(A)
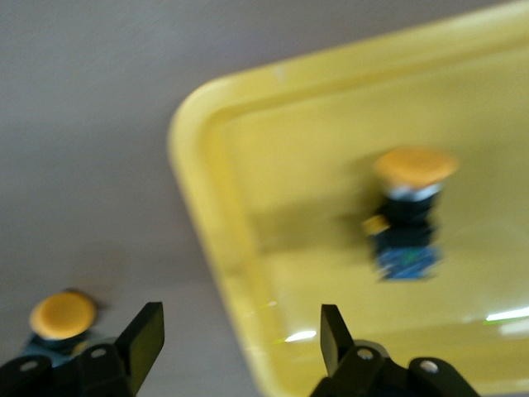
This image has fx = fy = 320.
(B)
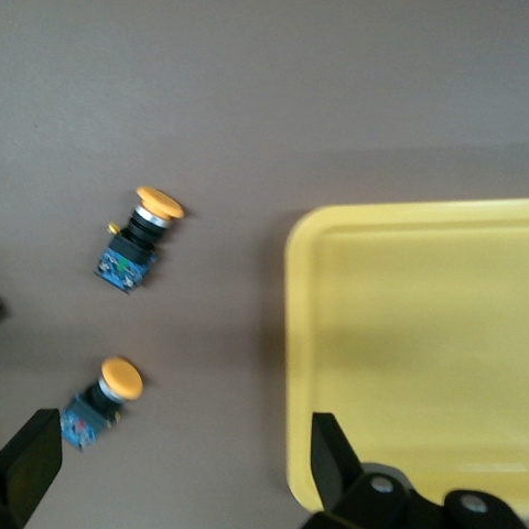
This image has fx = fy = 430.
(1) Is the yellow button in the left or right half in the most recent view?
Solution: left
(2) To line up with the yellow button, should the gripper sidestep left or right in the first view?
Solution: left
